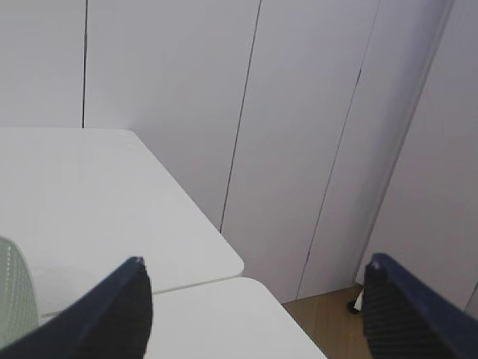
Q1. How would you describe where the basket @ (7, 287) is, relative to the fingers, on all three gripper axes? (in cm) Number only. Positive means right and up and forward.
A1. [-22.0, -16.8, +20.3]

